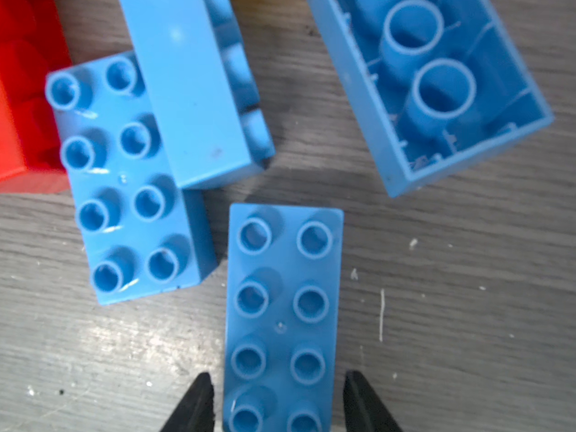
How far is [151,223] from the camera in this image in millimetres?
86

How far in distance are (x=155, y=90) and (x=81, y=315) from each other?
8.3cm

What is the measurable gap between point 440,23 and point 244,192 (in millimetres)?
69

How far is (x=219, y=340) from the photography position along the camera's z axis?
0.353ft

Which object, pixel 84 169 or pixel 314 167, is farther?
pixel 314 167

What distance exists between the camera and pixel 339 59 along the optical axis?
0.276ft

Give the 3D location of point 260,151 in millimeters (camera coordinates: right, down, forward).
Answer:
(-7, -16, 79)

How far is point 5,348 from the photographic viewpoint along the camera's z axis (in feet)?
0.36

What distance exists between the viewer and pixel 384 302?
0.10 metres

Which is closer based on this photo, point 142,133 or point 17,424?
point 142,133

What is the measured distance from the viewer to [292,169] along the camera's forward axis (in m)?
0.10

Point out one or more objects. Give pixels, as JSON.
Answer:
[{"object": "blue brick", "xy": [282, 305]}]

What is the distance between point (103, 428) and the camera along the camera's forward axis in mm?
112

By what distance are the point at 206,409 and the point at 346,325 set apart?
1.95 inches

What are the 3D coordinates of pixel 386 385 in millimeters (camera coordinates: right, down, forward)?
(34, 54, 106)

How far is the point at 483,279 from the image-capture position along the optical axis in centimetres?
10.3

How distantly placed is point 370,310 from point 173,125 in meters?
0.08
